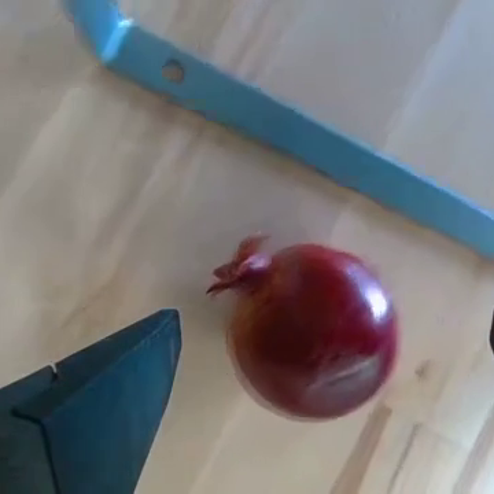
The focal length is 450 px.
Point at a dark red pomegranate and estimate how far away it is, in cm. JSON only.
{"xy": [313, 328], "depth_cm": 10.6}
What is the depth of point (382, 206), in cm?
15.2
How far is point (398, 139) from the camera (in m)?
0.152
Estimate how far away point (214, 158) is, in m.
0.137
